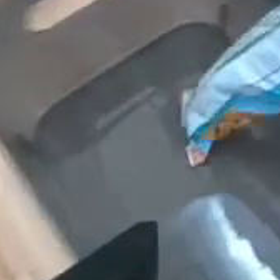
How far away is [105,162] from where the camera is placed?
284mm

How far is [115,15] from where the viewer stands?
0.269 metres

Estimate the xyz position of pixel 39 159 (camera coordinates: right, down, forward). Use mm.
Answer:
(-50, 10, 288)

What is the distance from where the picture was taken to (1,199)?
0.932ft

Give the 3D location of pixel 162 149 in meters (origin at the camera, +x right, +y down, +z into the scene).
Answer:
(0.013, 0.005, 0.283)

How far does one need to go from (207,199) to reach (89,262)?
189 mm

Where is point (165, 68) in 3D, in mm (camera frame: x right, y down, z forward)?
(15, -38, 297)

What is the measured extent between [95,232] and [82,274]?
7.57 inches

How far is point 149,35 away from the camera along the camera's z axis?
0.972 feet

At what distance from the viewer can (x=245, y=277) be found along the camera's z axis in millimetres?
256

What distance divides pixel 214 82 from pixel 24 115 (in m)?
0.098

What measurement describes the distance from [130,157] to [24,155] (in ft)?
0.180

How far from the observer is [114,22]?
0.273 meters

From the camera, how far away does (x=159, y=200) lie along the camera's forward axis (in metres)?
0.274

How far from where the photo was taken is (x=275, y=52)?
0.684ft

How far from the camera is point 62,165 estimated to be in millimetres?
286

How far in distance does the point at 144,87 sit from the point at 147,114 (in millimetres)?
15
